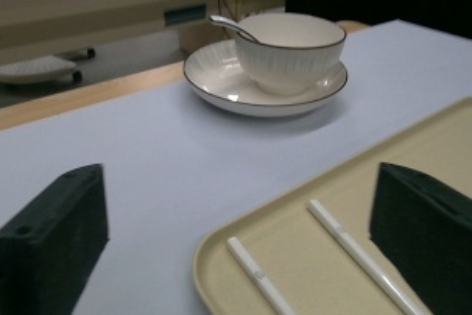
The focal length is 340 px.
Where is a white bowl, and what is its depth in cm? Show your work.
Position in the image: (293, 56)
Edges: (237, 53), (340, 53)
Span in the image = 340 - 237 = 103 px
Physical span ≈ 9.9 cm
Depth = focal length * physical span / span in the image = 340 * 9.9 / 103 = 32.7 cm
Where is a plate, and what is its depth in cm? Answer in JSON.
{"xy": [220, 80], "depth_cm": 40.2}
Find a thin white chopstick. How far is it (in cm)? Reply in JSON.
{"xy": [332, 223], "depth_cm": 23.0}
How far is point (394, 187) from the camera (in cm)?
8.7
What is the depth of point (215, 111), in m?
0.362
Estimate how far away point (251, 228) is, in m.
0.229
